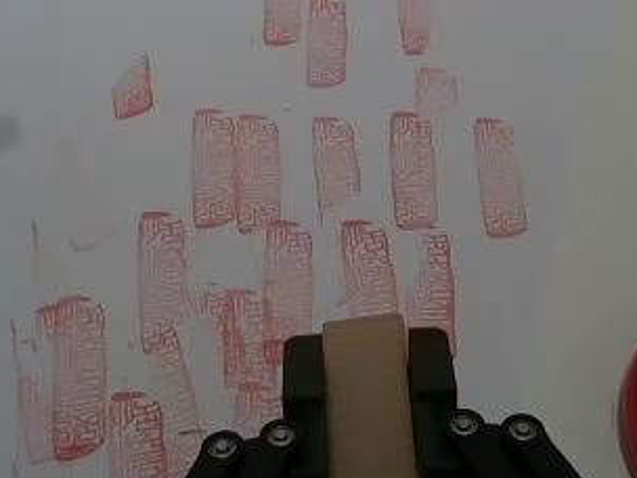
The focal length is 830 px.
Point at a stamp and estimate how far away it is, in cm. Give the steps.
Position in the image: (367, 453)
Edge pixels: (327, 424), (411, 421)
Apparent span = √((411 − 327)² + (424 − 421)²) = 84 px
Physical span ≈ 1.6 cm
Distance = focal length × physical span / apparent span = 830 × 1.6 / 84 = 15.8 cm
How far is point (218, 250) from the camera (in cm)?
23.8
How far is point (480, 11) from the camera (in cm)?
27.3
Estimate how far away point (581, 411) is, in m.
0.215
